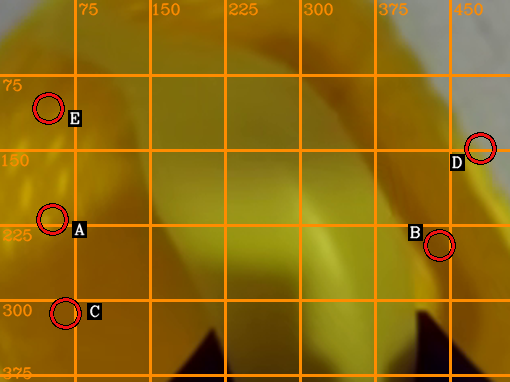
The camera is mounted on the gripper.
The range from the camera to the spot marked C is 10.4 in.
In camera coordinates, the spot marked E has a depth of 9.5 in.
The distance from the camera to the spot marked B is 10.5 in.
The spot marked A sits 10.7 in from the camera.
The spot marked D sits 10.3 in from the camera.
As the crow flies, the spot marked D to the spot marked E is 7.2 in.
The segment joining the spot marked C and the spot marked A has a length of 1.7 in.
